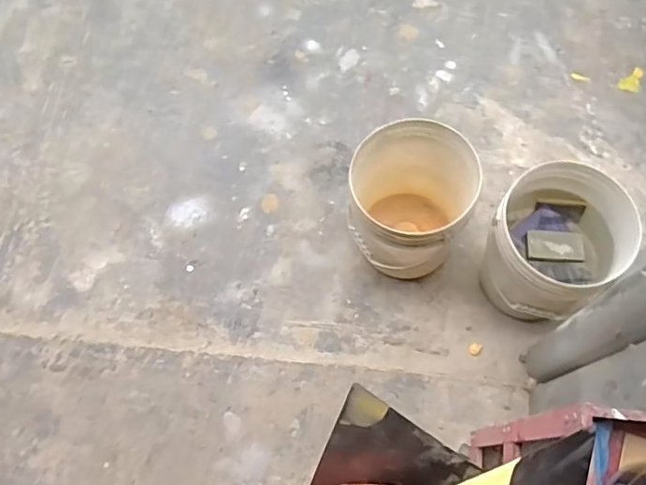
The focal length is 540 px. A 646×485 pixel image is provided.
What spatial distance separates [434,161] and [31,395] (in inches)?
47.36

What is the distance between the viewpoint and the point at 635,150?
1546 mm

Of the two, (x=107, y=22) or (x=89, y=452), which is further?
(x=107, y=22)

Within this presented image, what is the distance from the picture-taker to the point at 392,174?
57.79 inches

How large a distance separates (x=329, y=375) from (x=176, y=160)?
81.6 cm

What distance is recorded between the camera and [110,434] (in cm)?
141.1

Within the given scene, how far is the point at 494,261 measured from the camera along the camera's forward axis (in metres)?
1.267

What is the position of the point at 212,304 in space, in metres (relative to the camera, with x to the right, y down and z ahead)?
(-0.302, 0.172, 1.521)

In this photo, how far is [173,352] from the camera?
58.37 inches

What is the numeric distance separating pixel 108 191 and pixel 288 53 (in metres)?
0.705

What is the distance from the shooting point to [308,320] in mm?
1486

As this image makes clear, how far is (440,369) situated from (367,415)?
1.195 m

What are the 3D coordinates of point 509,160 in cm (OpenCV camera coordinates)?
(55.6, -24.3, 157.2)

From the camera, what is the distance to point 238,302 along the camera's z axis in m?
1.519

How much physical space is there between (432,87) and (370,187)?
17.04 inches

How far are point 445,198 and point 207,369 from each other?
0.786 m

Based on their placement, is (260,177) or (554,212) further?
(260,177)

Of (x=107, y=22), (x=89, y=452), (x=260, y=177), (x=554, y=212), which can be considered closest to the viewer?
(x=554, y=212)

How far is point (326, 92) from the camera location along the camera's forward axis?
1714 millimetres

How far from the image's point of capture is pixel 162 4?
1851 millimetres

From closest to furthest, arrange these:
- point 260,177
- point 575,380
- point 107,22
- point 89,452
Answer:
point 575,380, point 89,452, point 260,177, point 107,22

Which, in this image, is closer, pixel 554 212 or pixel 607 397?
pixel 607 397

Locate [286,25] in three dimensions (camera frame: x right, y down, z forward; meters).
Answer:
(-0.118, -0.713, 1.796)
